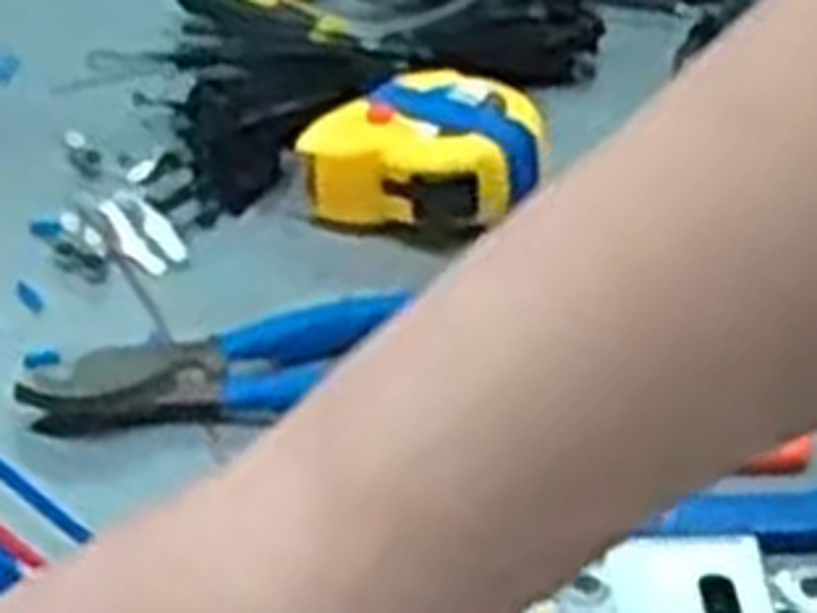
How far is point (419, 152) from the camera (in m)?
0.689
